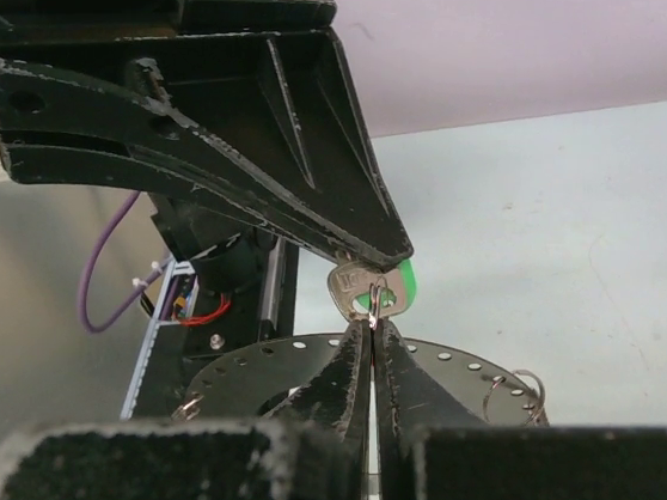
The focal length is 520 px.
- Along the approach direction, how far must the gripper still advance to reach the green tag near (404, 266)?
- Around 0.026 metres forward.
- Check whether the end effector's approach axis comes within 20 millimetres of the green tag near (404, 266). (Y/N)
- Y.
